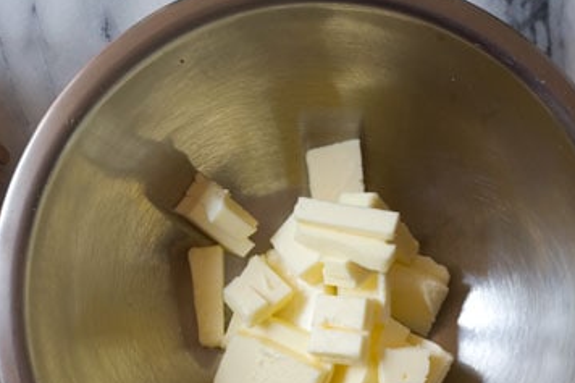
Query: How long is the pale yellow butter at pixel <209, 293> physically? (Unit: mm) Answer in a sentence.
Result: Measured end to end, the pale yellow butter at pixel <209, 293> is approximately 39 millimetres.
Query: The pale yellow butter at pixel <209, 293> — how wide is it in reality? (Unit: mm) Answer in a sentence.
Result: Width-wise, the pale yellow butter at pixel <209, 293> comes in at 11 millimetres.
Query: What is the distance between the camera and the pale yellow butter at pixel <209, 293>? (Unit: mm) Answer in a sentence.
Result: The z-distance from the camera to the pale yellow butter at pixel <209, 293> is 664 millimetres.
